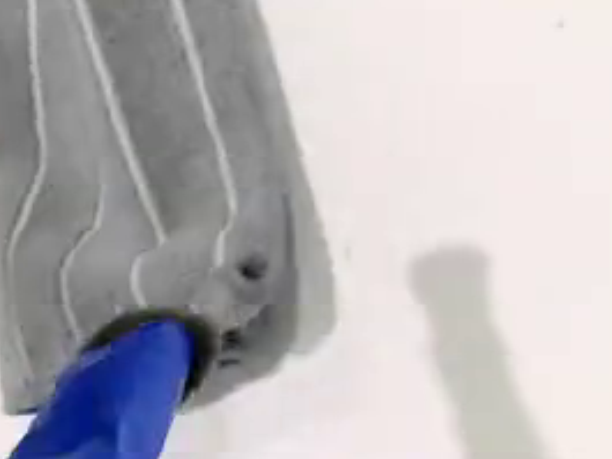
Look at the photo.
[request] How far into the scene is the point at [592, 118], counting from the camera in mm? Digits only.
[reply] 225
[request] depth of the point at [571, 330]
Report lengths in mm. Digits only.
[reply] 226
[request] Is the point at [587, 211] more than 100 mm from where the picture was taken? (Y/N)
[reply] Y
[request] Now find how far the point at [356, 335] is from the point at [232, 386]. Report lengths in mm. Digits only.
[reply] 44
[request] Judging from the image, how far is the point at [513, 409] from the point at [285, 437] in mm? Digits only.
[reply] 64
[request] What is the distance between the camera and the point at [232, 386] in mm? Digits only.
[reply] 281
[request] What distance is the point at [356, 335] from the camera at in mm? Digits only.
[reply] 257
